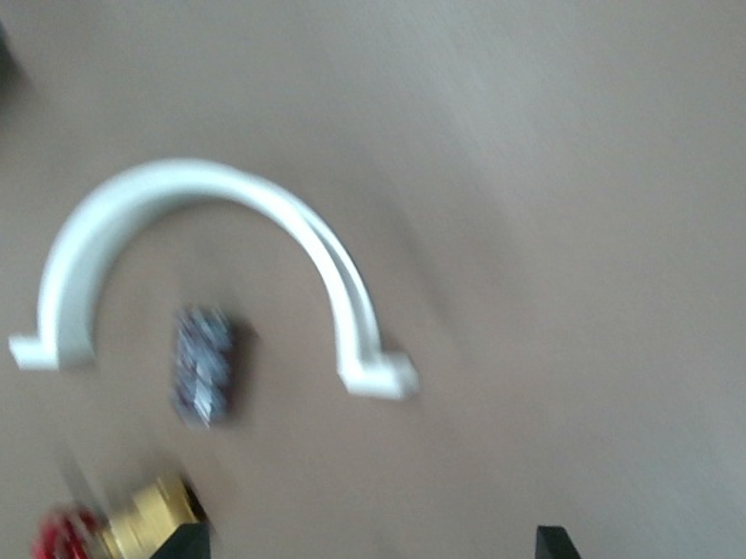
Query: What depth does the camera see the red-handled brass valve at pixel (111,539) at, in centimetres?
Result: About 27.2 cm.
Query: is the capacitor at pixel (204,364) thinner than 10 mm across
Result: No.
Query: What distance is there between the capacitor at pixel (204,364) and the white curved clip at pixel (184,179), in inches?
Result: About 3.3 in.
